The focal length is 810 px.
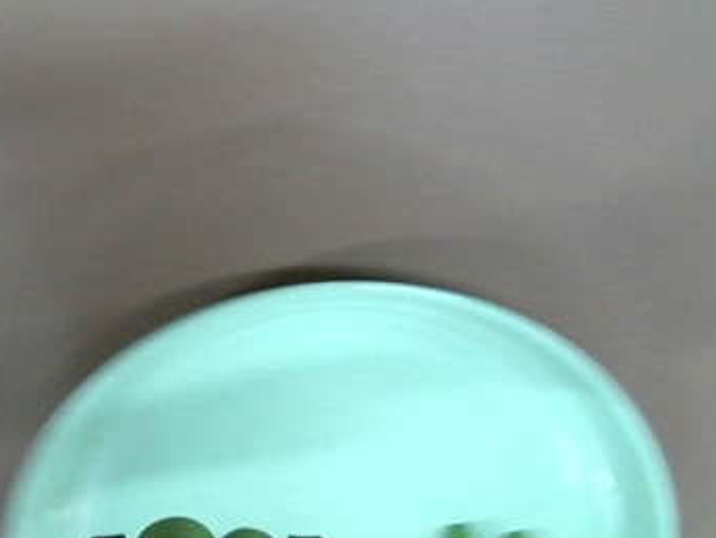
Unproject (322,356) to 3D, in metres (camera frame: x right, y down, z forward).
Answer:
(-0.011, 0.026, 0.238)

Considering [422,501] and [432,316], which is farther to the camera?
[422,501]

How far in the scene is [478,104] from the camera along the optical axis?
223mm

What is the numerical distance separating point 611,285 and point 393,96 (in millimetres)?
86

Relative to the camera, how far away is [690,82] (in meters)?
0.228

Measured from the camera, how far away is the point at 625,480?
250 millimetres

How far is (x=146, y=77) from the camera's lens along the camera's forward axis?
8.22 inches

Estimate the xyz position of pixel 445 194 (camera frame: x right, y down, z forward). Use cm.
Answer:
(2.4, -2.1, 23.0)

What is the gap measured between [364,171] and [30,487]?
0.422ft

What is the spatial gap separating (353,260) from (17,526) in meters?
0.123

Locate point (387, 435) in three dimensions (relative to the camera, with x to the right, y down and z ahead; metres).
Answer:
(0.008, 0.051, 0.250)

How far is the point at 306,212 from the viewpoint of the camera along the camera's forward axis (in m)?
0.226

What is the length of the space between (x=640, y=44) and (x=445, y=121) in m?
0.054

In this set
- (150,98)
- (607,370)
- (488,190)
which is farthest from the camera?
(607,370)

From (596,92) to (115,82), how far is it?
0.129 meters

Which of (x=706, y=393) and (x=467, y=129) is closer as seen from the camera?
(x=467, y=129)

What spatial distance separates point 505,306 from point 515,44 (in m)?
0.074

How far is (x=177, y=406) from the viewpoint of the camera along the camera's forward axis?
0.778 feet

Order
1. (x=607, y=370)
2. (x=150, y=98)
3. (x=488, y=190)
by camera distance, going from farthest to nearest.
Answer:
(x=607, y=370) → (x=488, y=190) → (x=150, y=98)

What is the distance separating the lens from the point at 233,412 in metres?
0.241

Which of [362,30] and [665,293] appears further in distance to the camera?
[665,293]

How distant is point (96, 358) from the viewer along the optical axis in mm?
232

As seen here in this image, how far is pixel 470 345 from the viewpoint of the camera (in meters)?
0.238
